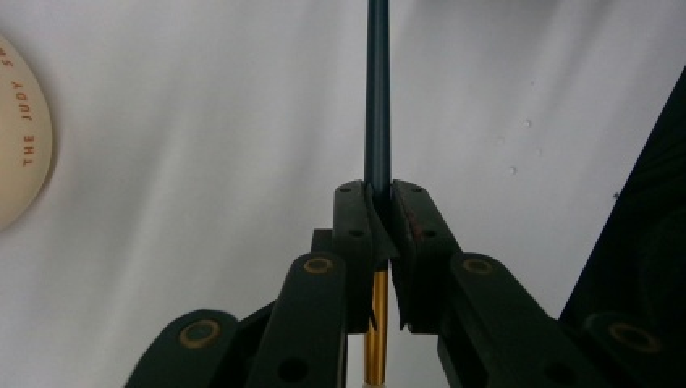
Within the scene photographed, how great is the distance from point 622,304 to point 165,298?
0.255m

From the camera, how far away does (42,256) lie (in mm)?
163

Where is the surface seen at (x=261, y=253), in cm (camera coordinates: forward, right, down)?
(16.7, -3.9, 2.8)

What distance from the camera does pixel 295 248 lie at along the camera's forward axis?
0.167 meters

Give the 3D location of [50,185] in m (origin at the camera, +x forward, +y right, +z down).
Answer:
(0.158, -0.133, -0.004)

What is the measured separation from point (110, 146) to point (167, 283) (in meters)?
0.068

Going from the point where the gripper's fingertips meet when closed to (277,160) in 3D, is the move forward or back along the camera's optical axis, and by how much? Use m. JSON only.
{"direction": "forward", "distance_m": 0.047}

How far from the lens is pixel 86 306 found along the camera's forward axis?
168 mm

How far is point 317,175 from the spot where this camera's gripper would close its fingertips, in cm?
5.6

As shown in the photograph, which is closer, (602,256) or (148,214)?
(148,214)

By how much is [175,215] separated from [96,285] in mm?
52

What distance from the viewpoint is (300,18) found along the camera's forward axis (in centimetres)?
15.2

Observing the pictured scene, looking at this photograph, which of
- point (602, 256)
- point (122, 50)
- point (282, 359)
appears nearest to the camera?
point (282, 359)

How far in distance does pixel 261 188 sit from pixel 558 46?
0.149 m

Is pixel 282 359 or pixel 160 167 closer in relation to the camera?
pixel 282 359

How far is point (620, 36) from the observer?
6.18 inches

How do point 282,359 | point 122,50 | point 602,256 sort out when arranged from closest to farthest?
point 282,359
point 122,50
point 602,256

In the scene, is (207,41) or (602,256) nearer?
(207,41)

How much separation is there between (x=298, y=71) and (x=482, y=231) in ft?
0.374

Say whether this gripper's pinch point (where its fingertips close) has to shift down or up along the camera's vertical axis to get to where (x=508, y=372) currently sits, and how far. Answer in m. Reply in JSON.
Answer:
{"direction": "down", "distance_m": 0.017}

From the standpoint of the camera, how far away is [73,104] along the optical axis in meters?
0.154

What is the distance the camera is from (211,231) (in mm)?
165

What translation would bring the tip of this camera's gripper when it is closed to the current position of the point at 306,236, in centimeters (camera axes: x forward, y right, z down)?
(5.3, -2.7, 1.3)

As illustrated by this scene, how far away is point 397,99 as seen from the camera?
0.519 ft

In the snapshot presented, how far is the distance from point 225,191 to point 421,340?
0.121m

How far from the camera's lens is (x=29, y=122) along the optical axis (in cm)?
13.4

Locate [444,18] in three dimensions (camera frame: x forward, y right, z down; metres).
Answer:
(0.154, 0.044, -0.077)
